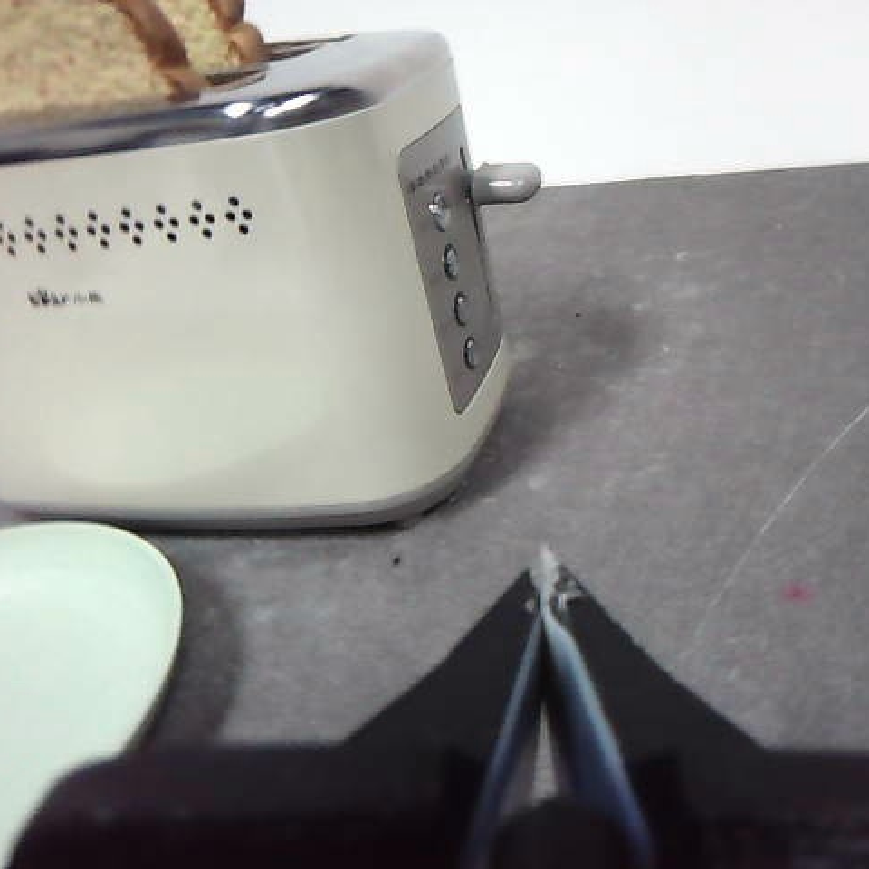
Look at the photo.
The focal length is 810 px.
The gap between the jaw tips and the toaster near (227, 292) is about 0.21 meters.
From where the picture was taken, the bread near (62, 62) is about 0.29 meters away.
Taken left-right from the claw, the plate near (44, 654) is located 0.19 meters to the left.
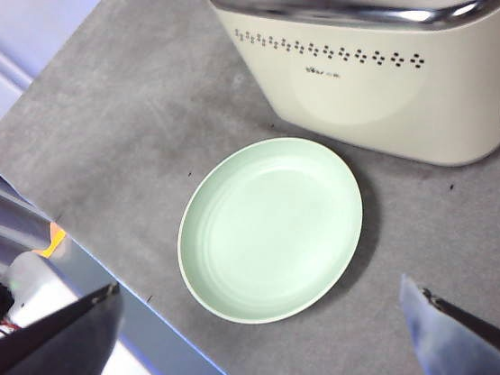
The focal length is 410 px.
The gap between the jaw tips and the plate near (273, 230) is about 0.29 meters.
